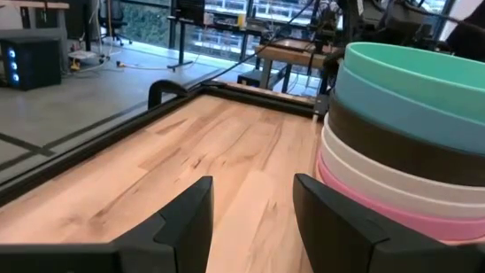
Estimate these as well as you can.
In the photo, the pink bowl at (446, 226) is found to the right of the gripper.
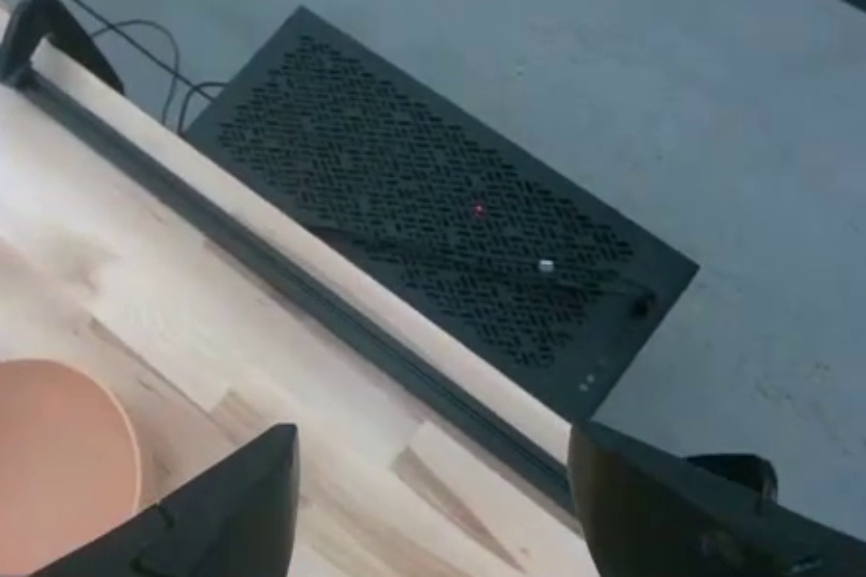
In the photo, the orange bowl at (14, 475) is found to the left of the gripper.
